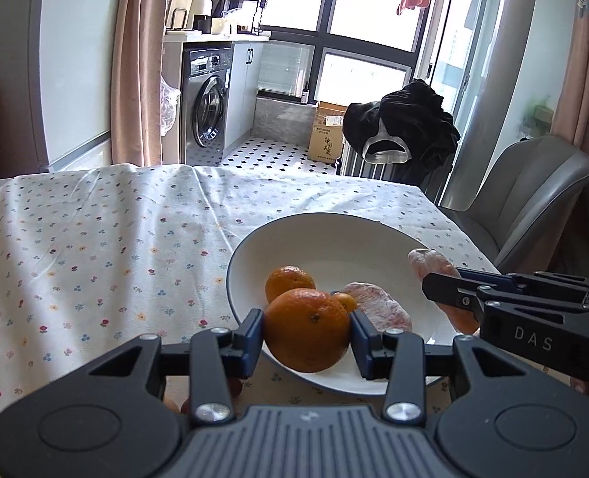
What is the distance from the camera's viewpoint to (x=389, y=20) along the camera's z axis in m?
2.099

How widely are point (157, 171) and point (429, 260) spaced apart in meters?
0.380

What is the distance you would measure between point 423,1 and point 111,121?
176.3 centimetres

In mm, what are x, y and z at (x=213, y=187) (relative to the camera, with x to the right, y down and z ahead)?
(-110, -70, 429)

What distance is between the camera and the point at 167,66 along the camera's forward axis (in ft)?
4.251

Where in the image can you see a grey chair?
(527, 206)

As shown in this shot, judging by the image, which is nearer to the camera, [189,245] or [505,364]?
[505,364]

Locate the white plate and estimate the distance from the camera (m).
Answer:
(347, 237), 0.330 m

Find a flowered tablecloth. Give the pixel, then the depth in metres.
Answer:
[93, 245], 0.294 metres

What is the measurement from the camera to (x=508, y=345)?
12.0 centimetres

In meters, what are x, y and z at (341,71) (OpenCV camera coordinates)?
(0.387, -1.424, 2.480)

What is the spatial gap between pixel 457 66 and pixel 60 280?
215.6 cm

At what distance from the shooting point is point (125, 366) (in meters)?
0.080

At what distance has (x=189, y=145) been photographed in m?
1.632

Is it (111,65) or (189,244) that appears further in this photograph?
(111,65)

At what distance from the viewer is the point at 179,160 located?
158.8cm

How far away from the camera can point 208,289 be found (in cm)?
27.4

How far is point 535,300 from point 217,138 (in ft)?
6.772

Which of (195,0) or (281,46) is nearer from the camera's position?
(195,0)

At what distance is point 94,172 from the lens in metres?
0.426
